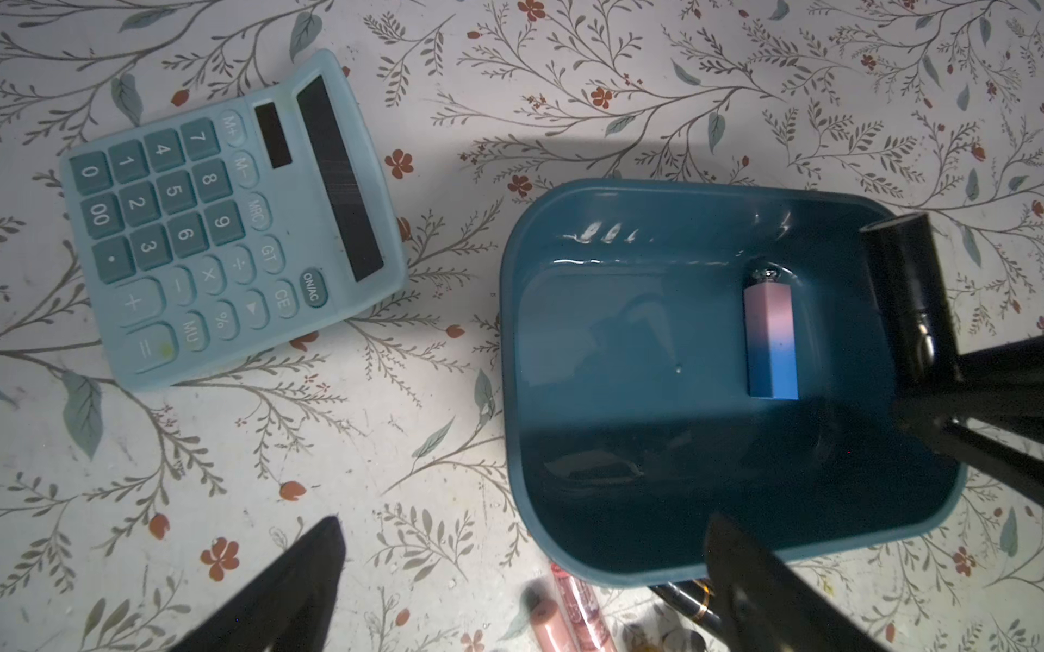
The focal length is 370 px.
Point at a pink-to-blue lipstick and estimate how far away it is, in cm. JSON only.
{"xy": [771, 338], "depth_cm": 22.3}
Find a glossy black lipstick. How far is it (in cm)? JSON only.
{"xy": [903, 282], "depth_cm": 14.1}
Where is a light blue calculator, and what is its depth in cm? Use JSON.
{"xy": [226, 219], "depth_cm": 17.6}
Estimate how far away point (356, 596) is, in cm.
18.3
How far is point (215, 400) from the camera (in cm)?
18.4
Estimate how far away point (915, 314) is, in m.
0.139
